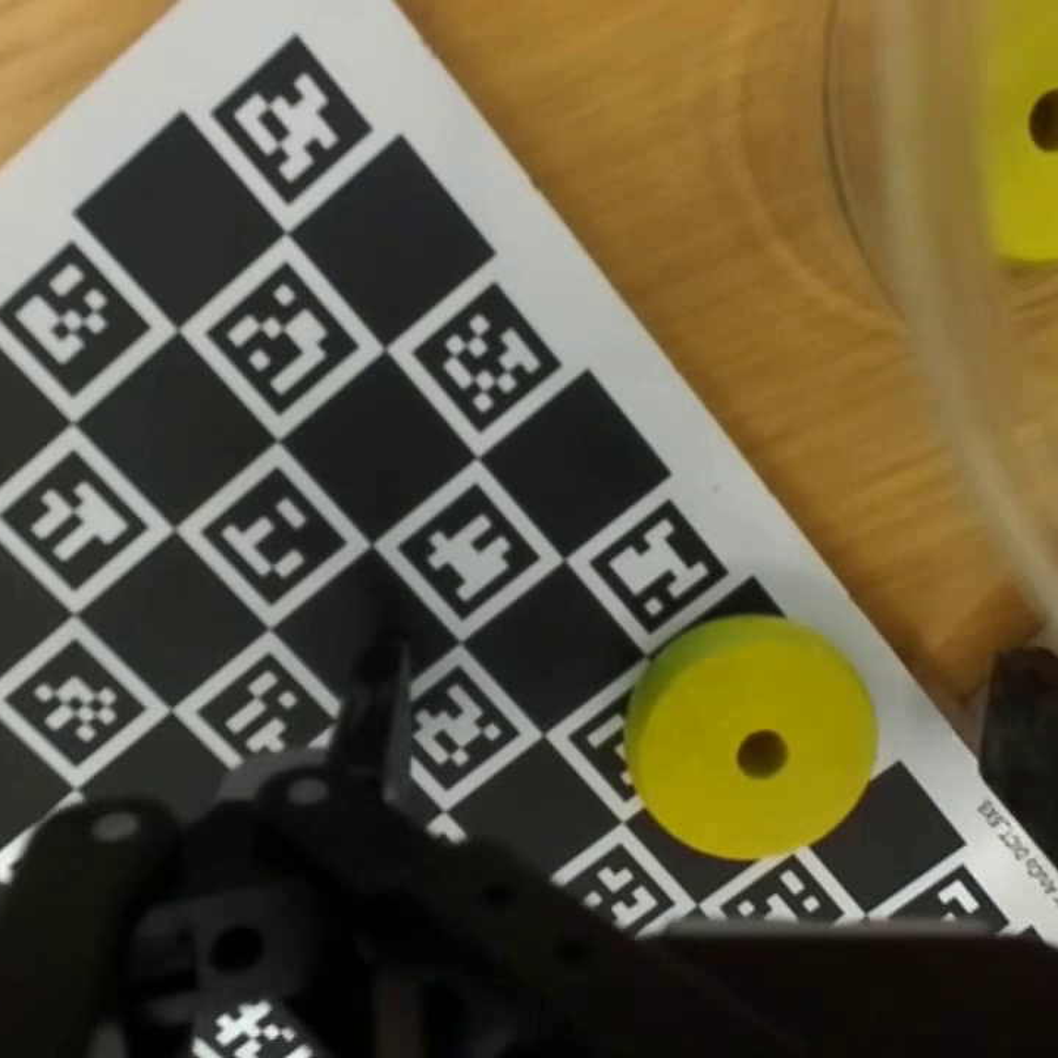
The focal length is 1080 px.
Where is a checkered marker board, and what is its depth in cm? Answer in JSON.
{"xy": [249, 406], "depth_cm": 15.0}
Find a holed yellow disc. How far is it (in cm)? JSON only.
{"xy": [751, 732], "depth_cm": 16.1}
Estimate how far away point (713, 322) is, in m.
0.16
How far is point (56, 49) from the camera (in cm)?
14.5
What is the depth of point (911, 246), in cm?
15.2
